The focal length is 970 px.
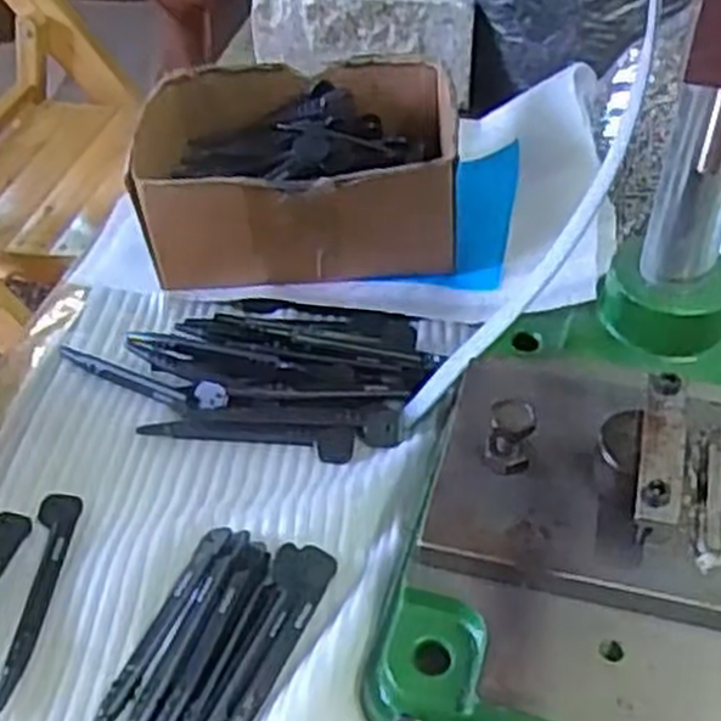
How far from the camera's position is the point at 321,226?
0.477 meters

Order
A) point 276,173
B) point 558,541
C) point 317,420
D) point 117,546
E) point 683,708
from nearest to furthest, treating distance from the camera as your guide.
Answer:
1. point 683,708
2. point 558,541
3. point 117,546
4. point 317,420
5. point 276,173

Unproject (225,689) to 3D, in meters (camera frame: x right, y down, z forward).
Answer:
(-0.048, 0.118, 0.350)

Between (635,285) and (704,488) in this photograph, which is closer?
(704,488)

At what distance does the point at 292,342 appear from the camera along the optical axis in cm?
45.7

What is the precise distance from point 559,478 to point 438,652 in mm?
79

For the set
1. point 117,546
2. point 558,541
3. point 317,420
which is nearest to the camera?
point 558,541

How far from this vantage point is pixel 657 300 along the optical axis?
42.7 centimetres

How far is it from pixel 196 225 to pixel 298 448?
12.3cm

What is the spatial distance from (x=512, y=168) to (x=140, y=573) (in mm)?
315

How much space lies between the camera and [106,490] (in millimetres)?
424

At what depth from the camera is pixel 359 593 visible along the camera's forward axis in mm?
375

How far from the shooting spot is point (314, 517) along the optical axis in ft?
1.325

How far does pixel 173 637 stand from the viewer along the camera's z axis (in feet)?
1.201

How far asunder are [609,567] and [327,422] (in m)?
0.152

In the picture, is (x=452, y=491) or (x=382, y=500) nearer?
(x=452, y=491)

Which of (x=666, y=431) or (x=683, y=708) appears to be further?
(x=666, y=431)

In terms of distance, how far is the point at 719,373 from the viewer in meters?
0.429

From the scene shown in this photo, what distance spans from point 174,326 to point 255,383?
0.072 metres

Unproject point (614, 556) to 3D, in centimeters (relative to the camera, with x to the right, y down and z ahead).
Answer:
(9.0, 6.9, 34.1)

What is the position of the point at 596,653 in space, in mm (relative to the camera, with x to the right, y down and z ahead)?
(80, 100, 327)

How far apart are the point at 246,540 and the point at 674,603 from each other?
0.167 meters

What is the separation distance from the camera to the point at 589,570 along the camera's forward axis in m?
0.337
